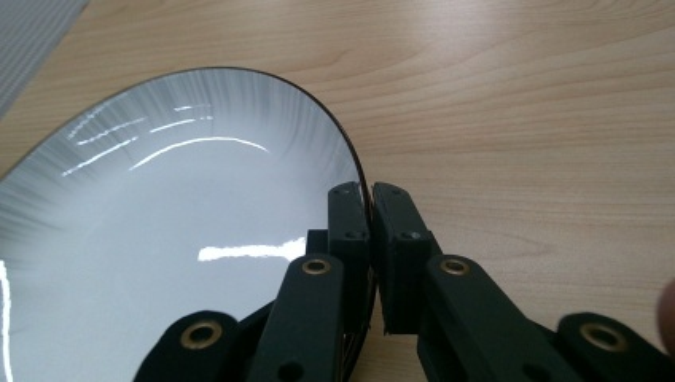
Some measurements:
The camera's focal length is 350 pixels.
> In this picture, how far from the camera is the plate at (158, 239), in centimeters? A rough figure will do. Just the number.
16
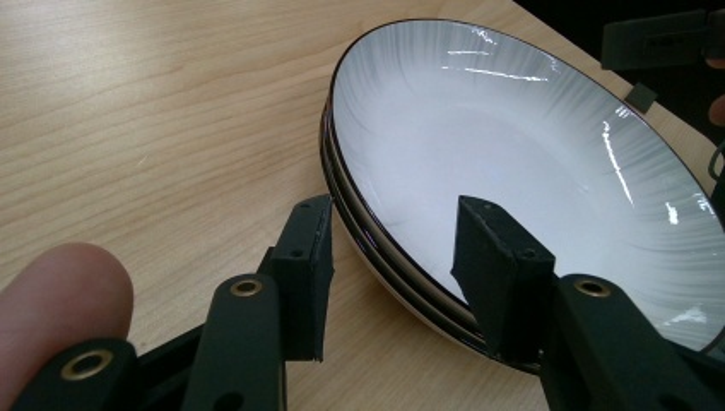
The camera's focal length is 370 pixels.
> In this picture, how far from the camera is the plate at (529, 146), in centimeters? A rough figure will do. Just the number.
21
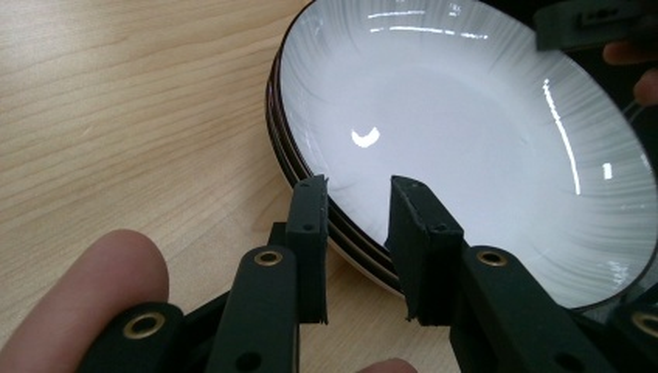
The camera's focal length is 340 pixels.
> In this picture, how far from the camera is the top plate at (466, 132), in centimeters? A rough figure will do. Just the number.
19
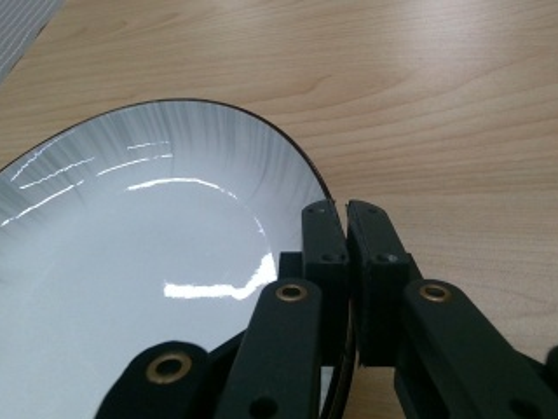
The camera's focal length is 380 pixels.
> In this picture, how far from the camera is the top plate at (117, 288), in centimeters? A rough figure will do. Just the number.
16
